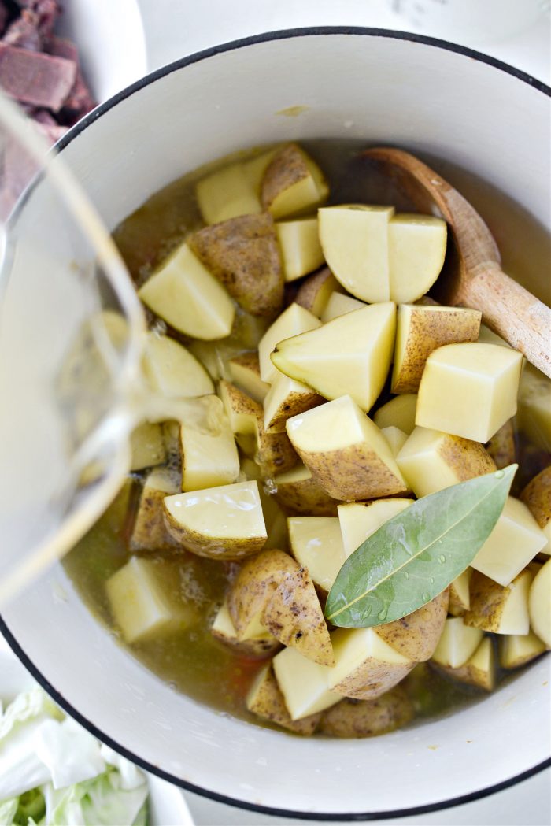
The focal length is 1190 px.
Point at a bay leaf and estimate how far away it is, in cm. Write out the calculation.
Position in the image: (418, 553)
Edges: (332, 622), (517, 465)
Size in the image = sqrt((517 - 332)^2 + (622 - 465)^2) = 243 px
Physical size: about 7.7 cm
Depth = focal length * physical size / size in the image = 1190 * 7.7 / 243 = 37.7 cm
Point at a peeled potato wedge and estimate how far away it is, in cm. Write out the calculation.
Position in the image: (344, 354)
Edges: (278, 369), (393, 338)
Size in the image = sqrt((393 - 278)^2 + (369 - 338)^2) = 119 px
Physical size: about 3.9 cm
Depth = focal length * physical size / size in the image = 1190 * 3.9 / 119 = 39.0 cm
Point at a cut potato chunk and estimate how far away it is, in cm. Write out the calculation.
Position in the image: (345, 452)
Edges: (301, 413), (396, 494)
Size in the image = sqrt((396 - 301)^2 + (494 - 413)^2) = 125 px
Physical size: about 4.0 cm
Depth = focal length * physical size / size in the image = 1190 * 4.0 / 125 = 38.1 cm
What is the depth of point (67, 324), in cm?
30.2
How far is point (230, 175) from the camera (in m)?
0.44
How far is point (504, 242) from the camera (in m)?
0.44
